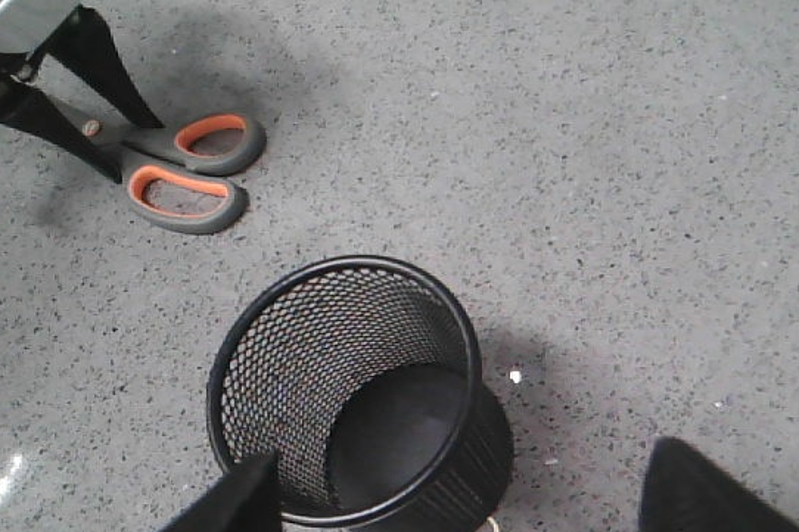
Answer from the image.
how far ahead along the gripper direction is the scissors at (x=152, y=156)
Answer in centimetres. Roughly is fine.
32 centimetres or so.
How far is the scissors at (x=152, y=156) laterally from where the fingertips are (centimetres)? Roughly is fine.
17 centimetres left, approximately.
